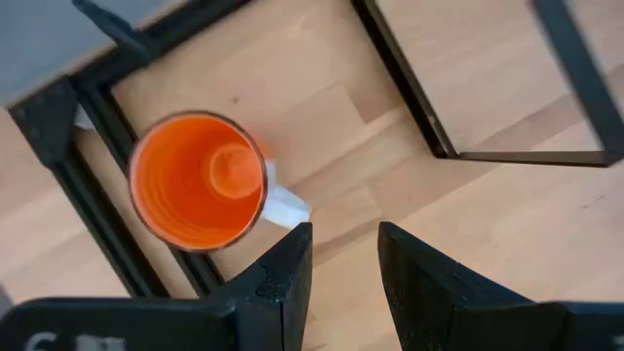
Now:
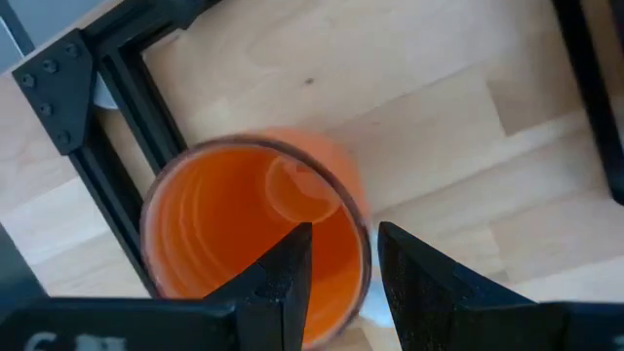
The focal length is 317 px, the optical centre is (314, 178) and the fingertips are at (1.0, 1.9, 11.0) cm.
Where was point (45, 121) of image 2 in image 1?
[33, 142]
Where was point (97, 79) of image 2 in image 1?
[78, 108]
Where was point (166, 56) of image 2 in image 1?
[131, 90]
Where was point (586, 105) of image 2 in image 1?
[405, 101]
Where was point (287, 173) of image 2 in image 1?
[225, 158]
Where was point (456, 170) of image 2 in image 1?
[339, 149]
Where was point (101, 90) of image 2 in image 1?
[81, 115]
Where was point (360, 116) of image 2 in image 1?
[272, 120]
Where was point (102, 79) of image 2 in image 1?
[82, 108]
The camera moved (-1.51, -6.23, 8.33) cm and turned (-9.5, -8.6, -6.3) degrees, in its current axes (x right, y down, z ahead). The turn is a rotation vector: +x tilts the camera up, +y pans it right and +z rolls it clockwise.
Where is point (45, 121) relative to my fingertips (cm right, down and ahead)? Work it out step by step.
In image 1: (33, 142)
Lens distortion: small
Without the rotation = (33, 142) rotated by (9.5, 8.6, 6.3) degrees = (108, 68)
Parallax in x = 108 - 45 = 63 px
Pixels from centre = 108 - 314 = -206 px
Depth = (focal length × move right - pixels from centre × move ahead) / parallax = (317 × (-1.51) - (-206) × 8.33) / 63 = (-478.67 - (-1715.98)) / 63 = 1237.31 / 63 = 19.6 cm
Right of the camera ≈ -16.9 cm
Down from the camera ≈ -3.6 cm
From the fingertips = (right, down, depth) - fingertips = (-16.9, -3.6, 19.6) - (1.0, 1.9, 11.0) = (-17.9, -5.5, 8.6) cm
Is that point where the fingertips would close? no
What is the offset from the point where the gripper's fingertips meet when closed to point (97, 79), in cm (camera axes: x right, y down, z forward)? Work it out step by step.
In image 1: (78, 108)
Lens distortion: small
Without the rotation = (78, 108) rotated by (9.5, 8.6, 6.3) degrees = (146, 37)
Parallax in x = 146 - 97 = 49 px
Pixels from centre = 146 - 314 = -168 px
Depth = (focal length × move right - pixels from centre × move ahead) / parallax = (317 × (-1.51) - (-168) × 8.33) / 49 = (-478.67 - (-1399.44)) / 49 = 920.77 / 49 = 18.8 cm
Right of the camera ≈ -13.1 cm
Down from the camera ≈ -6.0 cm
From the fingertips = (right, down, depth) - fingertips = (-13.1, -6.0, 18.8) - (1.0, 1.9, 11.0) = (-14.1, -7.9, 7.8) cm
Is that point where the fingertips would close? no
